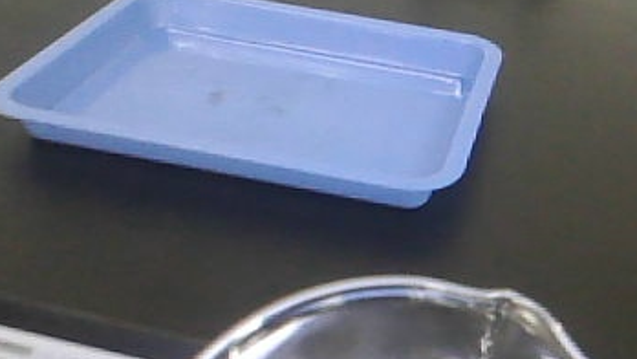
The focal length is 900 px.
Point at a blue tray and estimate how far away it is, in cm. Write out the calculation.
Location: (323, 101)
Edges: (42, 49), (476, 128)
Apparent size = sqrt((476 - 42)**2 + (128 - 49)**2) = 441 px
Physical size ~ 32.8 cm
Depth = focal length * physical size / apparent size = 900 * 32.8 / 441 = 66.9 cm
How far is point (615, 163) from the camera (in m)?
0.671
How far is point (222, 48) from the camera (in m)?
0.773
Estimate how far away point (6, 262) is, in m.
0.521
